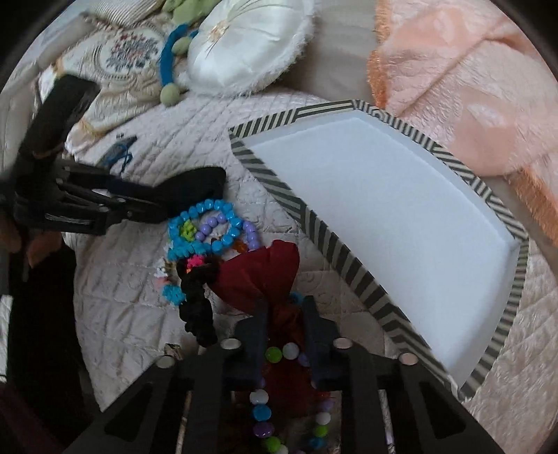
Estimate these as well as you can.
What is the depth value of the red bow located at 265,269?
Around 120mm.
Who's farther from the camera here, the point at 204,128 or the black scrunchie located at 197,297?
The point at 204,128.
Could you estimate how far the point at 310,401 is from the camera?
Around 100mm.
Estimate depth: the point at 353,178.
Around 212mm.
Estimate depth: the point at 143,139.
Around 314mm.
